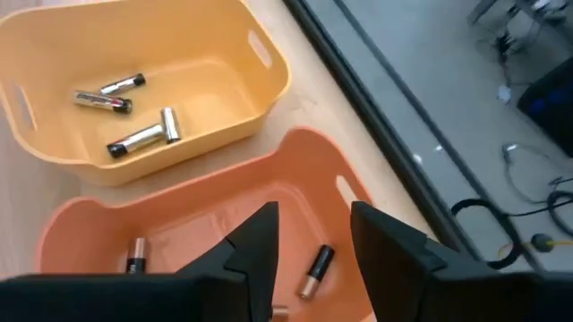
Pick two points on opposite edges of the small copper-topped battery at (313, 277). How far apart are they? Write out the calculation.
Actual size: about 4.7 cm
Opposite edges: (303, 298), (329, 247)
Apparent size = sqrt((329 - 303)^2 + (298 - 247)^2) = 57 px
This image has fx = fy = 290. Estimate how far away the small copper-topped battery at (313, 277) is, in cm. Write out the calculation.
Distance = focal length * actual size / apparent size = 290 * 4.7 / 57 = 23.9 cm
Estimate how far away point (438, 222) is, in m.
0.29
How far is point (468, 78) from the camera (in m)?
1.90
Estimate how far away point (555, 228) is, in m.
1.54
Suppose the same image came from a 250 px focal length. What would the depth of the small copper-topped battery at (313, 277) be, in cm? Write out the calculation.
Distance = focal length * actual size / apparent size = 250 * 4.7 / 57 = 20.6 cm
